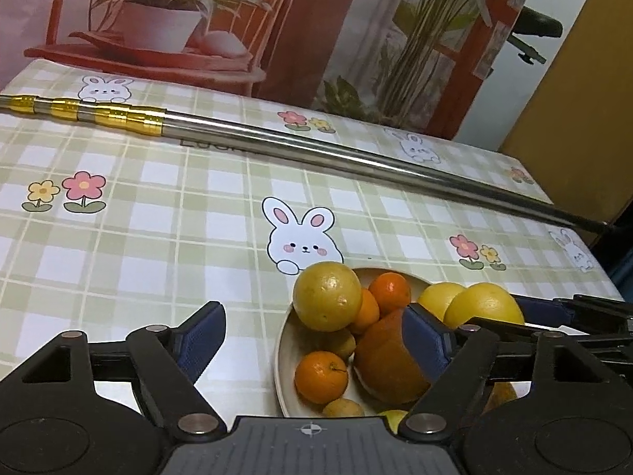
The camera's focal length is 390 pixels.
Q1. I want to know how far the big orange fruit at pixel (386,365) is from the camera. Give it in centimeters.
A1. 22.9 cm

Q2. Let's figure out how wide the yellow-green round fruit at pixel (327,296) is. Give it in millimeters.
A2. 45 mm

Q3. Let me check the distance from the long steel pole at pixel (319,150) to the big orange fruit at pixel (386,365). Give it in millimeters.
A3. 263 mm

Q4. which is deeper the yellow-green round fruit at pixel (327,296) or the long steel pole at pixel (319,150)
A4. the long steel pole

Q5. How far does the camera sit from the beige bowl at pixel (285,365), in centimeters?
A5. 23.8 cm

